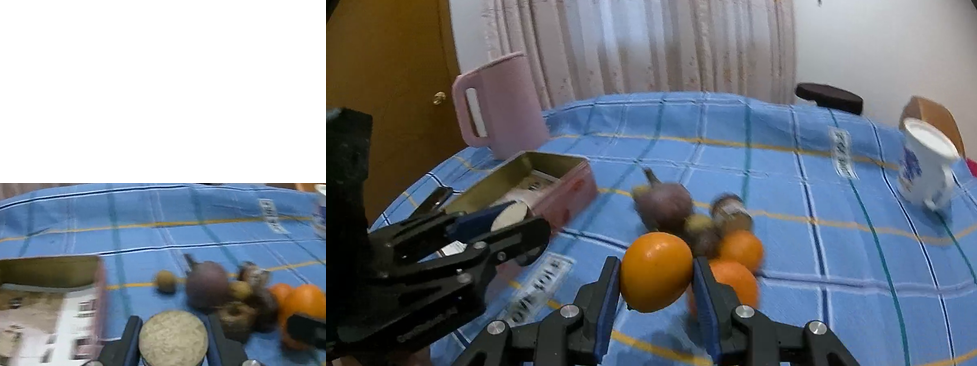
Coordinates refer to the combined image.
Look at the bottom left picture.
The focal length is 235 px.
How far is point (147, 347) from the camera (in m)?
0.100
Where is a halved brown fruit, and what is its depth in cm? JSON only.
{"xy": [174, 344], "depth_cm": 10.1}
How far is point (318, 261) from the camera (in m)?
0.332
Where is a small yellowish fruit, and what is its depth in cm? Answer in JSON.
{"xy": [166, 280], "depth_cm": 25.4}
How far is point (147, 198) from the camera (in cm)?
41.7
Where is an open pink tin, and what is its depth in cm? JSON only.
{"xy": [26, 331], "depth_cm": 19.4}
